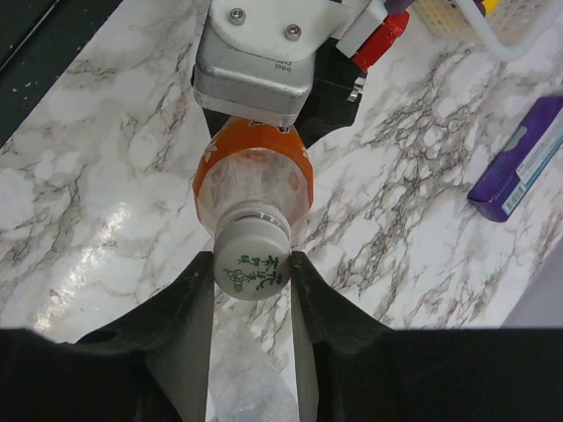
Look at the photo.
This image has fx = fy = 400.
Q: Depth reading at the whitish cap at x=250, y=256 in cm? Format: JSON
A: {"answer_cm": 13.8}
Q: Please tell me the depth of the purple box at x=524, y=157 as seen from the camera. In cm, please. Format: JSON
A: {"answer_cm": 53.6}
Q: What's the distance from my viewpoint to the surface at x=116, y=214 in cm? Format: JSON
A: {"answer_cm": 37.8}
Q: is the surface at x=337, y=207 further away than 30 cm from cam
Format: JSON
A: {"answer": true}
